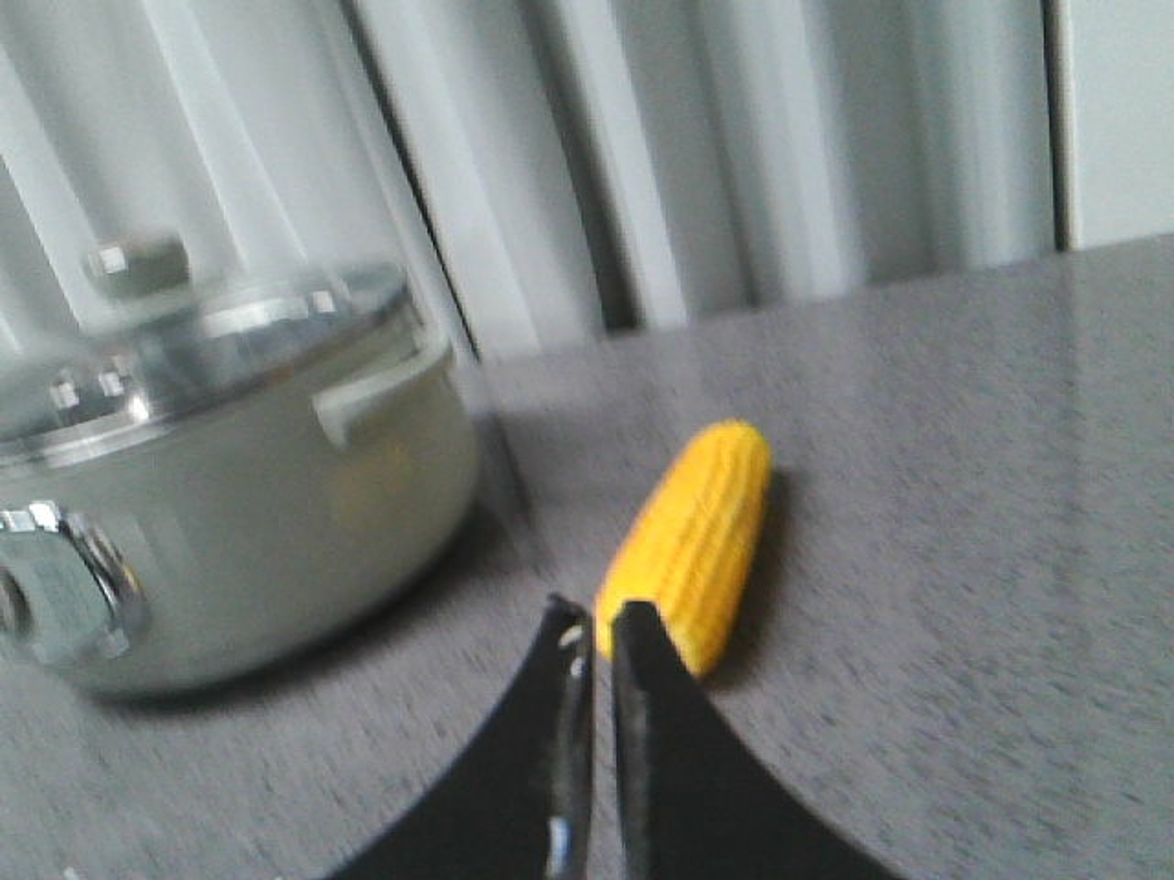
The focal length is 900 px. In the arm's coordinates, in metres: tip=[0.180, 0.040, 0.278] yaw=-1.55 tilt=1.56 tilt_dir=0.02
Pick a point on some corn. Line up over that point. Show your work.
Corn: at (683, 560)
Going straight down, the gripper lands: below the image
Offset right in the image ≈ 0.008 m
Offset up in the image ≈ 0.199 m
Image right, in the arm's axes = (cos(yaw), sin(yaw)) = (cos(-1.55), sin(-1.55)) = (0.021, -1.000)
Image up, in the arm's axes = (-sin(yaw), cos(yaw)) = (1.000, 0.021)
Move = offset right × image right + offset up × image up = 0.008 × (0.021, -1.000) + 0.199 × (1.000, 0.021) = (0.199, -0.004) m
Target = tip + move = (0.180, 0.040) + (0.199, -0.004) = (0.379, 0.036) m
Length of the move = √(0.199² + (-0.004)²) = 0.199 m
Already lined up (within 0.02 m)? 0.199 ≥ 0.02, so no
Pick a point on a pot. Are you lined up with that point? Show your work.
Pot: at (243, 468)
Going straight down, the gripper lands: below the image
Offset right in the image ≈ -0.148 m
Offset up in the image ≈ 0.225 m
Image right, in the arm's axes = (cos(yaw), sin(yaw)) = (cos(-1.55), sin(-1.55)) = (0.021, -1.000)
Image up, in the arm's axes = (-sin(yaw), cos(yaw)) = (1.000, 0.021)
Move = offset right × image right + offset up × image up = -0.148 × (0.021, -1.000) + 0.225 × (1.000, 0.021) = (0.222, 0.153) m
Target = tip + move = (0.180, 0.040) + (0.222, 0.153) = (0.402, 0.193) m
Length of the move = √(0.222² + 0.153²) = 0.270 m
Lined up (within 0.02 m)? 0.270 ≥ 0.02, so no
